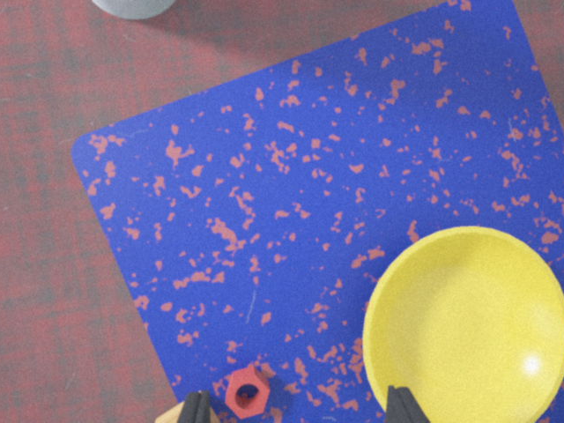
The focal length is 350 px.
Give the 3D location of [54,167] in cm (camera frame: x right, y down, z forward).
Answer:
(-11.2, -2.1, 17.2)

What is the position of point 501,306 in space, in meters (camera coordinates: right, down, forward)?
(0.121, 0.052, 0.191)

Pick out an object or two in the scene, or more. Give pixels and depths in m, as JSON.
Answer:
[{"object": "bowl", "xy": [469, 329], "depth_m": 0.192}, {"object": "nut", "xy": [248, 404], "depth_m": 0.176}]

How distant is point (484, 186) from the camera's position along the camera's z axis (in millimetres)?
199

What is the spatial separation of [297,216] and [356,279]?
4.7 centimetres

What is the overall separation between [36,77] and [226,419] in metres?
0.20

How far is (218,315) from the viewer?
180 millimetres

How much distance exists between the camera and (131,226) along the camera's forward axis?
17.6 centimetres

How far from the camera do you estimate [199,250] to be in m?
0.18

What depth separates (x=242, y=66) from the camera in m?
0.18

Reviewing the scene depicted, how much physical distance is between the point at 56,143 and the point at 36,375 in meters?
0.11

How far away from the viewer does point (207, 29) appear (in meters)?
0.18

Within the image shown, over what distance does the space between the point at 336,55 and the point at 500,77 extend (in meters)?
0.10

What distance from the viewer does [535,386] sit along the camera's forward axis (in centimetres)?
17.6

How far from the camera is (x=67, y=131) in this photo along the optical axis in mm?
173
